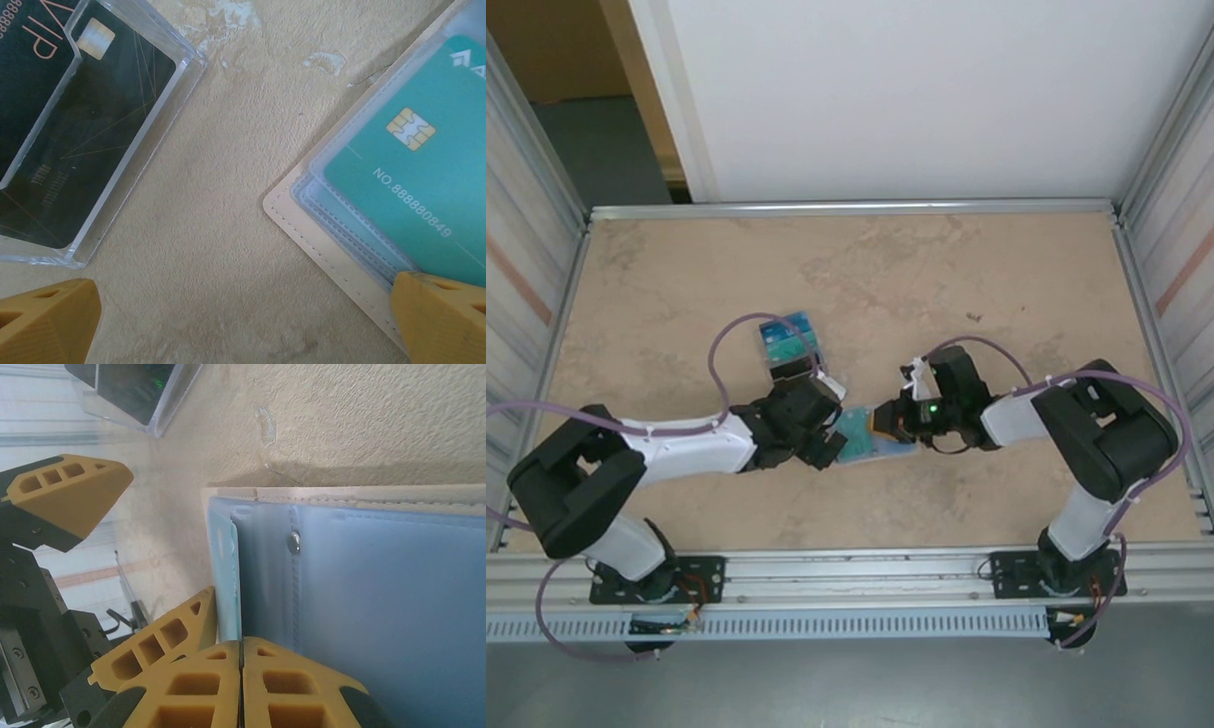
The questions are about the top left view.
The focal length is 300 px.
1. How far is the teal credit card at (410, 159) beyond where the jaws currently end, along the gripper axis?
0.7 in
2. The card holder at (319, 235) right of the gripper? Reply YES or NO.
YES
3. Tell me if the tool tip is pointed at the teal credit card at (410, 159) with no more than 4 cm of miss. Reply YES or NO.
NO
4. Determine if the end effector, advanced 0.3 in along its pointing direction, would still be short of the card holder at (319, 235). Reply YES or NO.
YES
